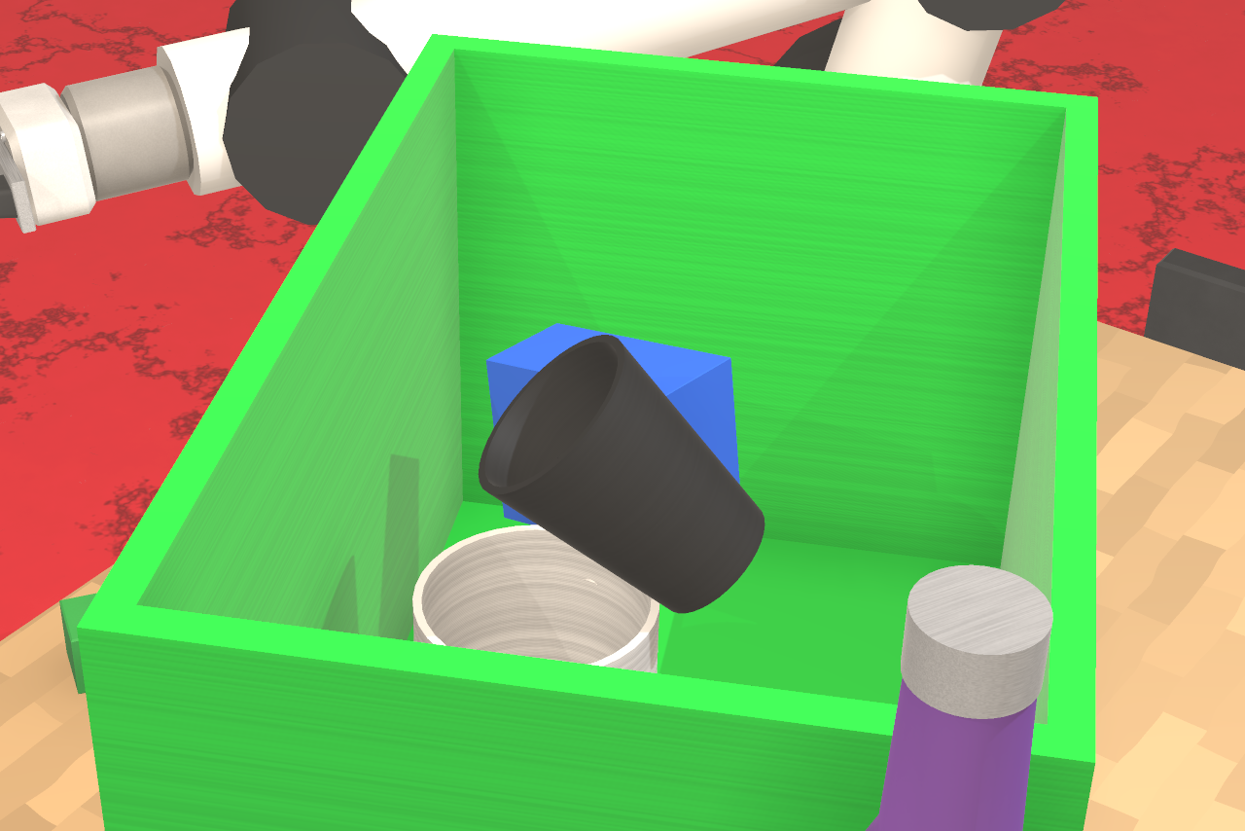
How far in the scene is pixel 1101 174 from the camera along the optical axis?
3058mm

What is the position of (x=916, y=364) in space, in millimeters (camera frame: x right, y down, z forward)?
(120, -21, 933)

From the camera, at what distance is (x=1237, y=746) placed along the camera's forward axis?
892 millimetres

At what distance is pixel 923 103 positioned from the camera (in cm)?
87.0

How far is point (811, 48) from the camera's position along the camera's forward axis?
1.084m

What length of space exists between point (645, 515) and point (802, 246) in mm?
221

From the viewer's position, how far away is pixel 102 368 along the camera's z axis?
2.601 meters

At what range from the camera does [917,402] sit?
0.943 m

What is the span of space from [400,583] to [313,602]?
5.12 inches

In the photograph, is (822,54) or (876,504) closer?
(876,504)

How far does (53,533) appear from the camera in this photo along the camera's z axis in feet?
7.671

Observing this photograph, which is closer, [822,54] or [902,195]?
[902,195]

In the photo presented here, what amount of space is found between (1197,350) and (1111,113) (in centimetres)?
106.6

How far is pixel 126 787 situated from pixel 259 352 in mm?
148

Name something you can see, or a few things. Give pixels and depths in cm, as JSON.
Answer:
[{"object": "cup", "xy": [622, 477], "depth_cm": 71.7}]

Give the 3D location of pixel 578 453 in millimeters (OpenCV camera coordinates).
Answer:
(-14, 12, 708)

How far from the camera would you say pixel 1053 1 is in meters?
0.993

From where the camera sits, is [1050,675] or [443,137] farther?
[443,137]
